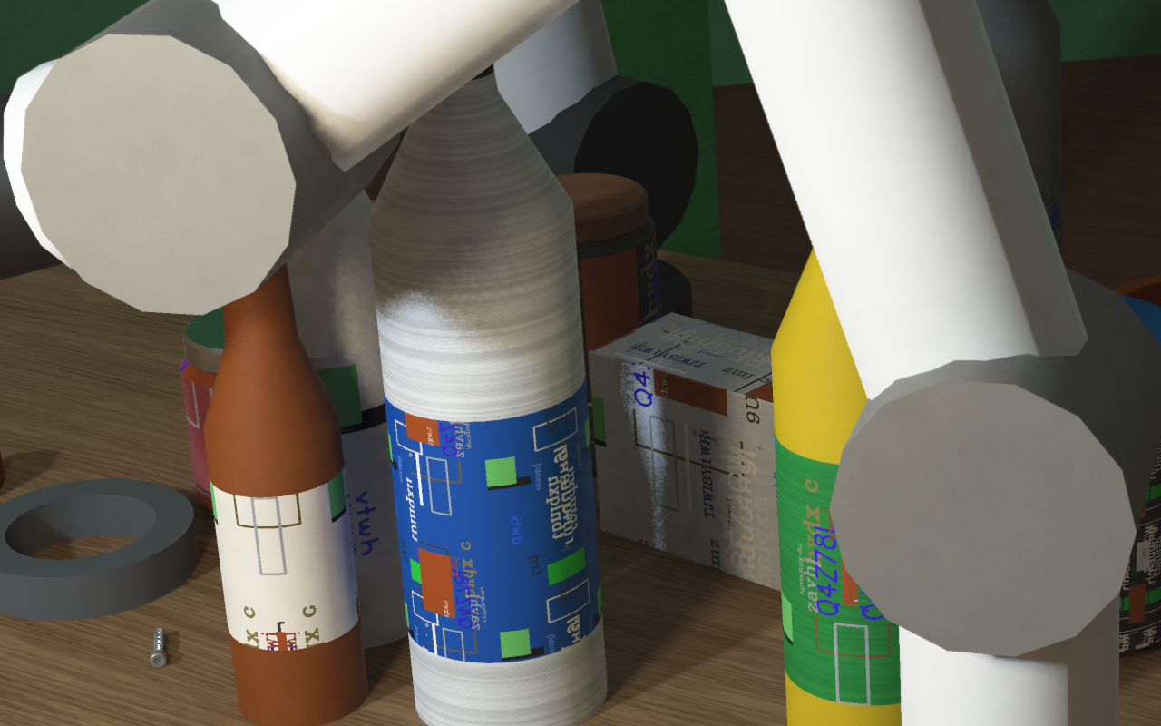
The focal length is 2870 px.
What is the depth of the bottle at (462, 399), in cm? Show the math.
True size ~ 8.6 cm
Endpoints: (386, 405), (586, 391)
Apparent size = sqrt((586 - 386)**2 + (405 - 391)**2) = 200 px
Distance from the camera = focal length * true size / apparent size = 2870 * 8.6 / 200 = 123.4 cm
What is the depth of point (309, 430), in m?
1.247
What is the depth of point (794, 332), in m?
1.160
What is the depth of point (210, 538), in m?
1.484
